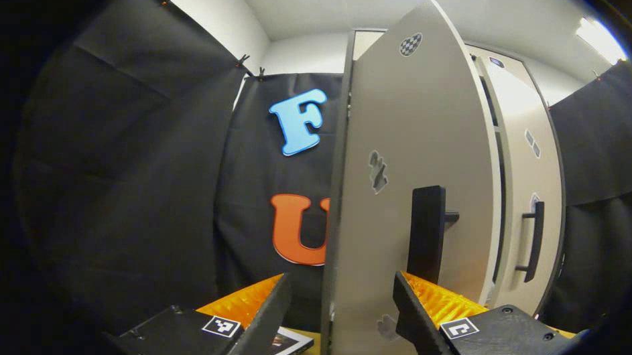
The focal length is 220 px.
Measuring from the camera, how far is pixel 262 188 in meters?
0.836

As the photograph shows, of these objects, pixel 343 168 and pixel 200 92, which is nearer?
pixel 343 168

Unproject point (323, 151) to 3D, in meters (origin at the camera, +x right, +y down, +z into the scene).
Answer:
(0.029, -0.120, 0.871)

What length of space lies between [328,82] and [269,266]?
97.0 centimetres

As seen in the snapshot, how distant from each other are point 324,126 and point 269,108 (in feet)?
0.918

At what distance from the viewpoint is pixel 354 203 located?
0.310 m

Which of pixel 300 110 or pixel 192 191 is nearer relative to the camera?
pixel 192 191

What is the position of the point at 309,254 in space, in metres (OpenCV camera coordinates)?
(-0.033, 0.330, 0.762)

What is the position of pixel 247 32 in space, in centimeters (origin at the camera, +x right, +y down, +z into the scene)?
(-60.3, -127.9, 125.3)

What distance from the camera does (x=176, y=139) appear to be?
608 mm

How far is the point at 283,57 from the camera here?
148.6cm

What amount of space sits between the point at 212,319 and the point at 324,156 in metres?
0.819

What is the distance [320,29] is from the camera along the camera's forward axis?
1461mm

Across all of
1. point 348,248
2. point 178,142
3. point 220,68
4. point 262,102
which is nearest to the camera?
point 348,248

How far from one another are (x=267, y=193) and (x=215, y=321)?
77.8cm

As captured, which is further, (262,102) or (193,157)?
(262,102)

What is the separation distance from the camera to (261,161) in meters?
0.864

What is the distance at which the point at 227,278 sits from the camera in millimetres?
763

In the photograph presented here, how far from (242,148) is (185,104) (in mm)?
331

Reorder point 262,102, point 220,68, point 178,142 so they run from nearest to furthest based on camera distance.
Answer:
1. point 178,142
2. point 220,68
3. point 262,102

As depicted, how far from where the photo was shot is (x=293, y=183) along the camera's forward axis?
2.776 feet

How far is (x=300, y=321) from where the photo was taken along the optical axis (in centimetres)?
70.8

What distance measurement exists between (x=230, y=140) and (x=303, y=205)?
0.450m
